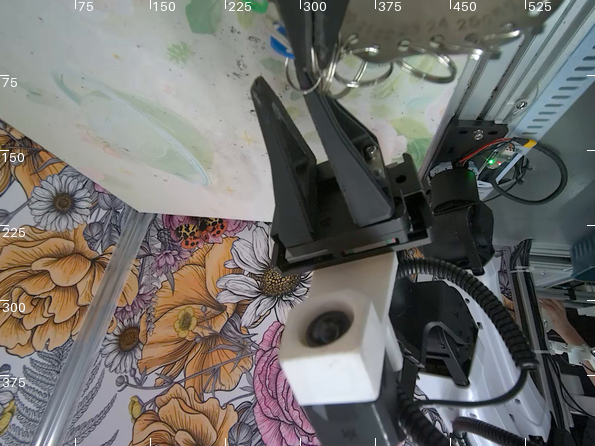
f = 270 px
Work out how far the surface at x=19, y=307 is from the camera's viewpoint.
Approx. 580 mm.
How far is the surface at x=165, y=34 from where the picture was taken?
Approx. 281 mm.
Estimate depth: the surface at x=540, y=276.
Approx. 760 mm.
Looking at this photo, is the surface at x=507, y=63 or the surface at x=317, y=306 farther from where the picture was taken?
The surface at x=507, y=63.
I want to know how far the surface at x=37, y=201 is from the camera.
Approx. 584 mm.
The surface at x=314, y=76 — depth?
Approx. 88 mm.
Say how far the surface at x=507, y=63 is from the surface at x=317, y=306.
Approx. 304 mm.
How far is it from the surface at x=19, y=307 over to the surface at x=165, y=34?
Approx. 615 mm.
